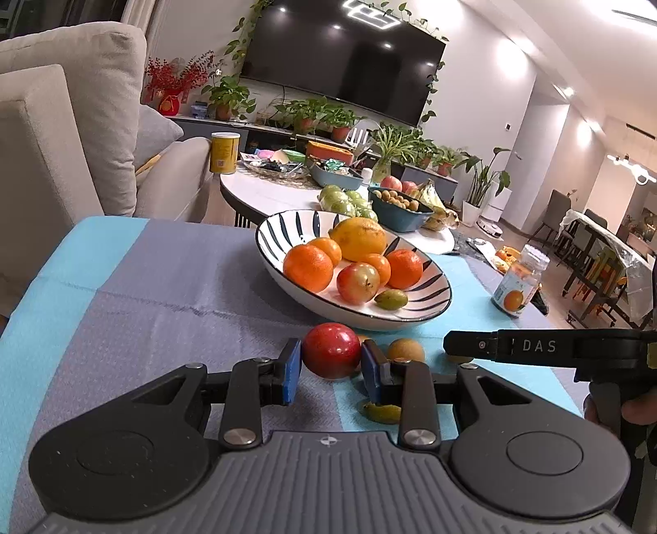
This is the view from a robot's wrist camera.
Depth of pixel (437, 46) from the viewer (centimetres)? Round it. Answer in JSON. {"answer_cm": 213}
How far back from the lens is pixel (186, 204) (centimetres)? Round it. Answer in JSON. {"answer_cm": 74}
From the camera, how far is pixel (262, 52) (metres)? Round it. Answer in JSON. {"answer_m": 1.85}
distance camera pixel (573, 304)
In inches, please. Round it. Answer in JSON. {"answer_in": 85}
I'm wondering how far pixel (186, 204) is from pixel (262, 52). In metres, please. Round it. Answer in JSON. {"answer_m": 1.87}
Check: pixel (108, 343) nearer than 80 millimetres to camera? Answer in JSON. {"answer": false}
